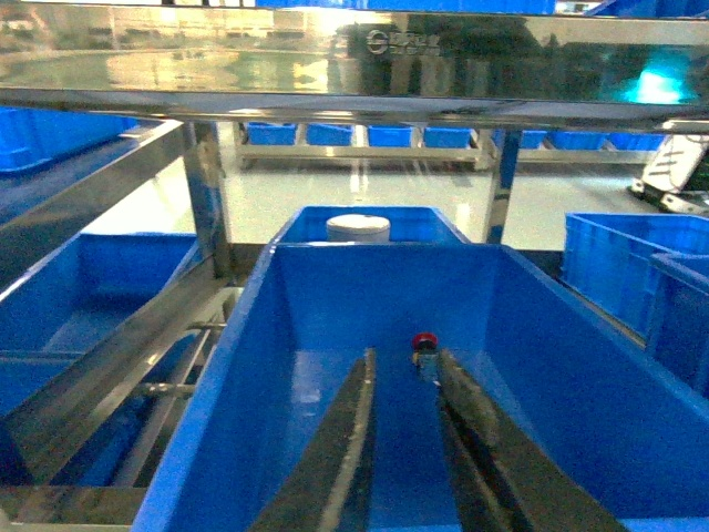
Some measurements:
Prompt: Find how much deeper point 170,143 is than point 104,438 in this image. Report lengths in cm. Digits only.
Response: 28.9

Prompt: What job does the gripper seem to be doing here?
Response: Picking an item from a bin

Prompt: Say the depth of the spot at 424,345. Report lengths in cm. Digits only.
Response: 67.4

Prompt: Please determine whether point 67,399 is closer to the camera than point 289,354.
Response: Yes

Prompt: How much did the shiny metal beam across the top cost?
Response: The photo can't tell me what the beam cost.

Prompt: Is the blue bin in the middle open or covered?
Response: It is open at the top.

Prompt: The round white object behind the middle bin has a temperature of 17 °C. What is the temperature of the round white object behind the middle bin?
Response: Its temperature is 17 °C.

